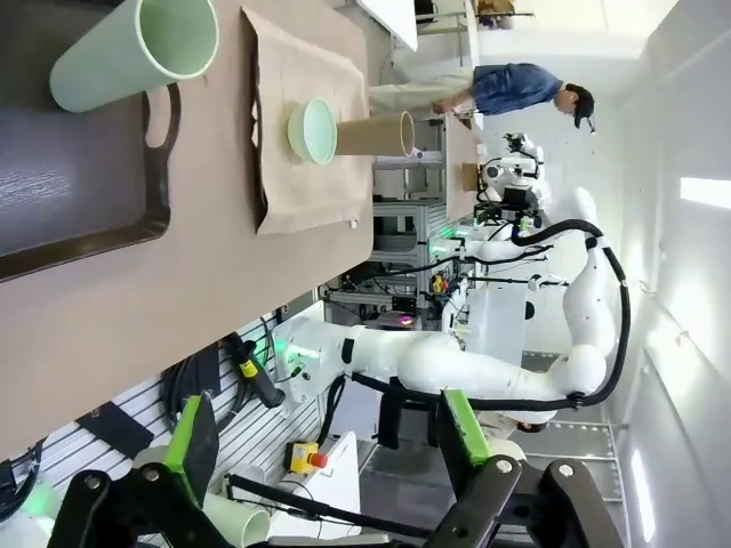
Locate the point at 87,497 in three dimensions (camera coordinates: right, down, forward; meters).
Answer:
(-0.068, 0.054, 0.079)

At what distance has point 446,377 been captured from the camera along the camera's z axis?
2.702 feet

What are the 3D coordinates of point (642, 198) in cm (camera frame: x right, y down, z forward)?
(315.9, -93.5, 377.7)

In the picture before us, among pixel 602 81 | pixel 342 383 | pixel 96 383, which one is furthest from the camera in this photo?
pixel 602 81

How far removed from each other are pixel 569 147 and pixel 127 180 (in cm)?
534.9

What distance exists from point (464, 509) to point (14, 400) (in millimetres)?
400

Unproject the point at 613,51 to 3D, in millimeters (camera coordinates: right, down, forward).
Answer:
(2661, -2391, 3242)

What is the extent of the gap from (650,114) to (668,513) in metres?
3.733

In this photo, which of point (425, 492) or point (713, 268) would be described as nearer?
point (713, 268)

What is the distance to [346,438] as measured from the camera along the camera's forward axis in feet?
3.886

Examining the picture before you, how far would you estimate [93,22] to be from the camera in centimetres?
30.6

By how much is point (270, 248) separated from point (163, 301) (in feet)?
0.760

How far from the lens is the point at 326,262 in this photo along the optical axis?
2.769 ft

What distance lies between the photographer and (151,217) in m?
0.425

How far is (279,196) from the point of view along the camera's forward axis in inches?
25.01

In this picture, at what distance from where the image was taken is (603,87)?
3.926 m

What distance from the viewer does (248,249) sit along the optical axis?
23.95 inches

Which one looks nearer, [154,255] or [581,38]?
[154,255]

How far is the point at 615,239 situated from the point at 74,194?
561.2cm

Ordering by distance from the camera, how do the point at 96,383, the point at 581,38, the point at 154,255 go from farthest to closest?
1. the point at 581,38
2. the point at 154,255
3. the point at 96,383

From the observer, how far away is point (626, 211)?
4.382 m

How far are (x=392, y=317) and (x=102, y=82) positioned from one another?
2772 millimetres

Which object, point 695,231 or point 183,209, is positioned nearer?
point 183,209
